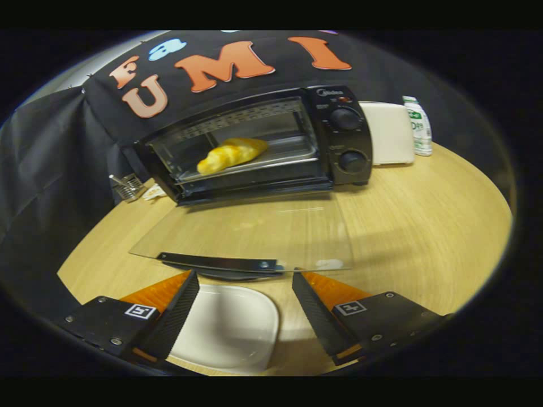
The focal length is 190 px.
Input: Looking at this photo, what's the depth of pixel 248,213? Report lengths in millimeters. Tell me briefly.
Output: From the lens, pixel 248,213 is about 301 mm away.
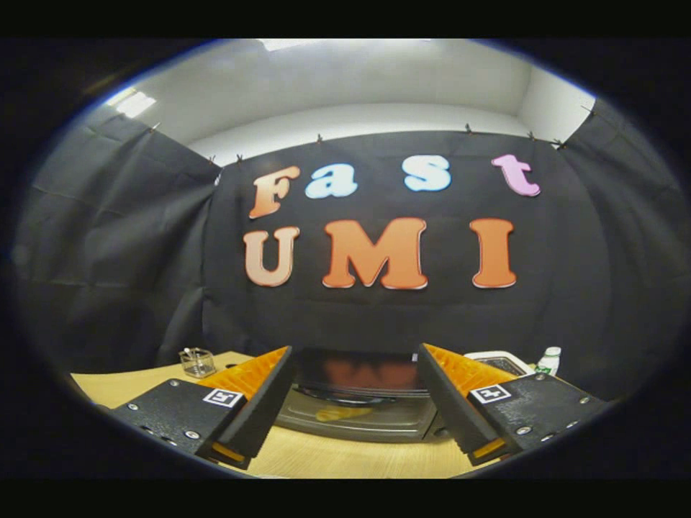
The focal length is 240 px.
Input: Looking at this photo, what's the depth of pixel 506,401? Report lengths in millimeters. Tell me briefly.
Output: From the lens, pixel 506,401 is about 55 mm away.
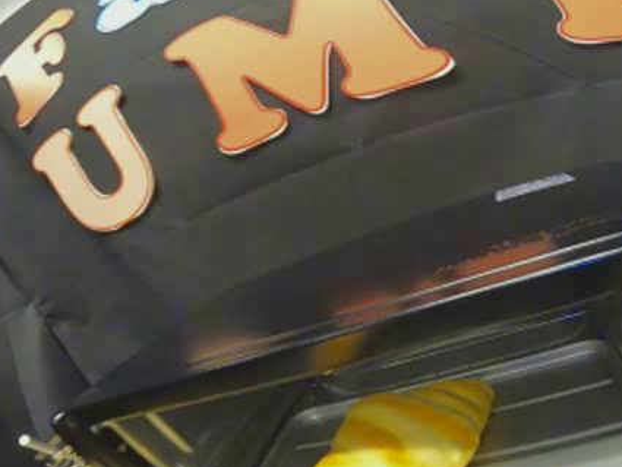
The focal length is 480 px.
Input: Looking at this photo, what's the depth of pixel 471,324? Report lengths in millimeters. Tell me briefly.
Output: From the lens, pixel 471,324 is about 122 mm away.
